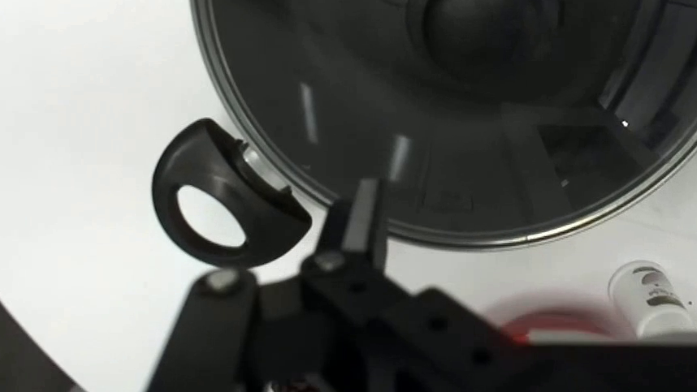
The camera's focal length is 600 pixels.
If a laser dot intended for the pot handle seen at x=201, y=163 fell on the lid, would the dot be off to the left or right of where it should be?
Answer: right
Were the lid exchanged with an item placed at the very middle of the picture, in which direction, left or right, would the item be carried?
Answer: right
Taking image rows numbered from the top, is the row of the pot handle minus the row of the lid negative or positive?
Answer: positive
